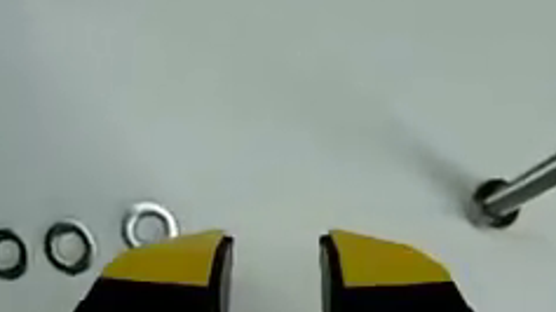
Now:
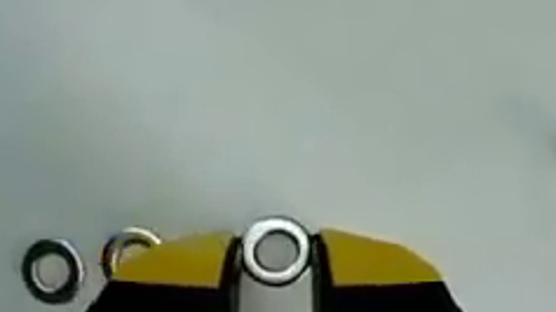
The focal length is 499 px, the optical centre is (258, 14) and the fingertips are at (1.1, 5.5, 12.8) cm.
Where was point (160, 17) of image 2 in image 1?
[91, 46]
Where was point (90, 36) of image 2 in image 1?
[34, 62]
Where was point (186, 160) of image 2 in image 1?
[109, 166]
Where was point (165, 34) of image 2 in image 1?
[95, 60]
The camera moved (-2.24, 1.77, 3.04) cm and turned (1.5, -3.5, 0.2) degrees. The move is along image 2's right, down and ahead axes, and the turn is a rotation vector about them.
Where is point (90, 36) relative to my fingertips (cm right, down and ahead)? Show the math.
Match in image 1: (34, 62)
Lens distortion: too large to triangulate
Depth ≈ 16.2 cm
Right of the camera ≈ -5.7 cm
Down from the camera ≈ 0.7 cm
From the fingertips = (right, down, depth) − fingertips = (-5.7, 0.7, 16.2) − (1.1, 5.5, 12.8) = (-6.8, -4.8, 3.4) cm
Would the fingertips close on that exact spot? no
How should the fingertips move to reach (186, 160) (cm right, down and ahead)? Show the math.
Match in image 1: (109, 166)
Lens distortion: too large to triangulate
Depth ≈ 13.7 cm
Right of the camera ≈ -2.1 cm
Down from the camera ≈ 4.2 cm
From the fingertips = (right, down, depth) − fingertips = (-2.1, 4.2, 13.7) − (1.1, 5.5, 12.8) = (-3.2, -1.3, 0.9) cm
Would the fingertips close on that exact spot? maybe
